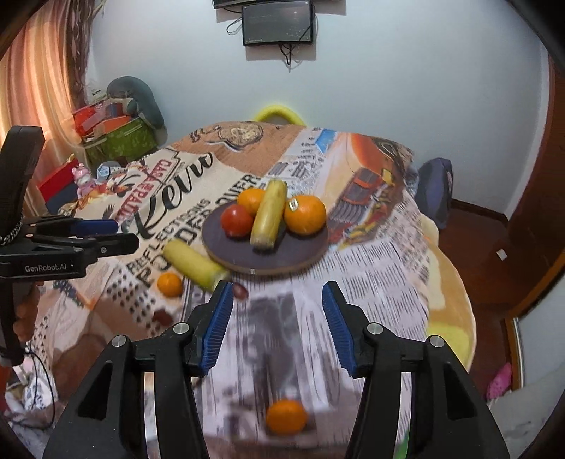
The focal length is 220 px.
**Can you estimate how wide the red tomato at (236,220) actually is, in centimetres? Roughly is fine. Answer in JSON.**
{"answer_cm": 4}

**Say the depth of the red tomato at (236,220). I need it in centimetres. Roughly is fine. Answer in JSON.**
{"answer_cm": 31}

